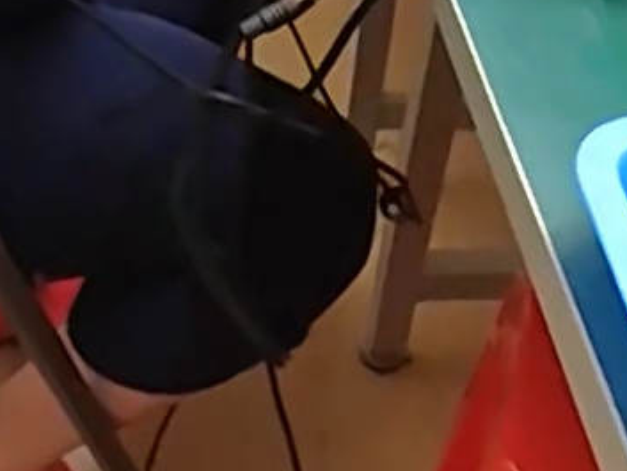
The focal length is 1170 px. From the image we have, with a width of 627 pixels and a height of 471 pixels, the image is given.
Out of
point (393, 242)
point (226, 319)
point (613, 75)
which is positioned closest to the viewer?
point (613, 75)

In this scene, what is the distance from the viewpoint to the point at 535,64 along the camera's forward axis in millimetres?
458

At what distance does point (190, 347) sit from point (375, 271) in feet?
1.287

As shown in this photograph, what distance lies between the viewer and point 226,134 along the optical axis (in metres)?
0.665

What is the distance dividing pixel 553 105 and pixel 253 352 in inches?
19.79

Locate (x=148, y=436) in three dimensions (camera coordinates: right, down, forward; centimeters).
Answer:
(-14.8, 18.1, 107.5)

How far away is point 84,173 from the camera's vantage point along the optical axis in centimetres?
79.5

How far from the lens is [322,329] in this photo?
1.285 meters

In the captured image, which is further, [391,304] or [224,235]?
[391,304]

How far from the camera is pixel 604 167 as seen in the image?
1.150ft

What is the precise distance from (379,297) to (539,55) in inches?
32.32

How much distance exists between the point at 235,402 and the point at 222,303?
0.806 feet

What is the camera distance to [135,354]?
2.979 ft

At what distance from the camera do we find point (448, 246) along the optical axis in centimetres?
123.9

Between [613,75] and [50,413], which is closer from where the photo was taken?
[613,75]

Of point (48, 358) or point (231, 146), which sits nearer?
point (231, 146)

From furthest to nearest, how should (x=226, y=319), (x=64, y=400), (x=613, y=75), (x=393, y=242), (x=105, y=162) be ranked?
(x=393, y=242), (x=64, y=400), (x=226, y=319), (x=105, y=162), (x=613, y=75)

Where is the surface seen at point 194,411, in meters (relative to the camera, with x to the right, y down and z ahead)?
(-0.108, 0.160, 1.082)

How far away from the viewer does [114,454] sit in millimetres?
977

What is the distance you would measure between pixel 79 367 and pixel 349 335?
42.0cm

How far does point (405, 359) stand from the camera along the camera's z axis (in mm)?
1320

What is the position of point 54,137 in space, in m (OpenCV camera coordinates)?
(-0.175, -0.066, 0.797)

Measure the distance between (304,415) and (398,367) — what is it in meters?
0.121
